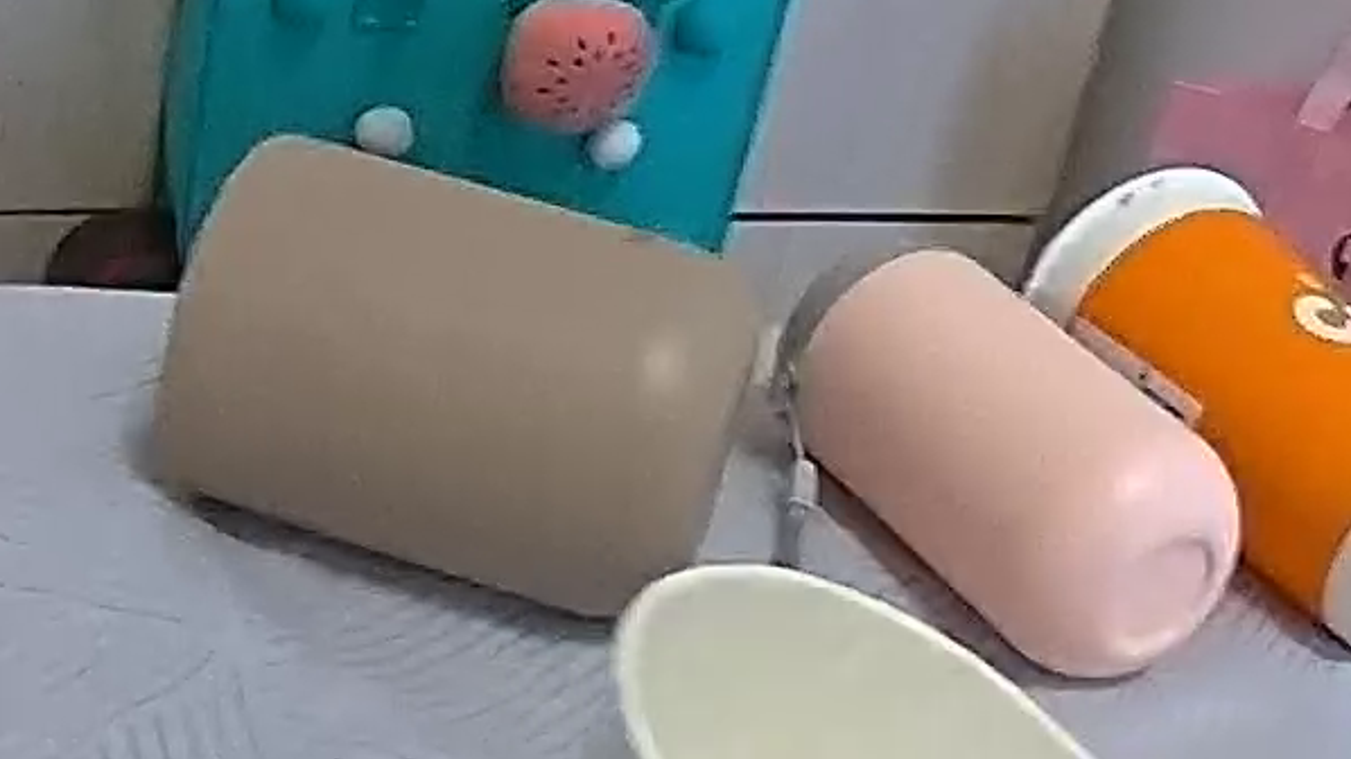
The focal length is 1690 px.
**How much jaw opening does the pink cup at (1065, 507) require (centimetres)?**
It's about 5.7 cm across.

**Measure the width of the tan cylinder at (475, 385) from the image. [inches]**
That'd be about 2.8 in.

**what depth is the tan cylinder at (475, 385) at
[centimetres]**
I'd estimate 29.8 cm.

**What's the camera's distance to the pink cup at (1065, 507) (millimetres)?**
Its depth is about 341 mm.

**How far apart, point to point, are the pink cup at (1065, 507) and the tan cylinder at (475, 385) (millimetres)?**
About 121 mm.

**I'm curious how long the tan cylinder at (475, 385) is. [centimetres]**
Looks like 10.6 cm.

